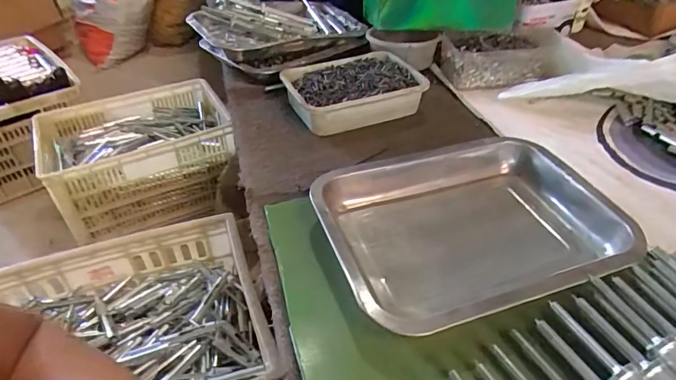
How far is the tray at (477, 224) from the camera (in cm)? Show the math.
Edges: (355, 299), (624, 211)
Actual size: about 25.6 cm
Size in pixels = sqrt((624 - 355)^2 + (299 - 211)^2) = 283 px
Focal length: about 440 px
Depth = focal length * actual size / size in pixels = 440 * 25.6 / 283 = 39.8 cm
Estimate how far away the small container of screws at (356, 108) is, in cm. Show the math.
Edges: (291, 106), (428, 79)
Actual size: about 18.8 cm
Size in pixels = sqrt((428 - 291)^2 + (106 - 79)^2) = 140 px
Depth = focal length * actual size / size in pixels = 440 * 18.8 / 140 = 59.1 cm
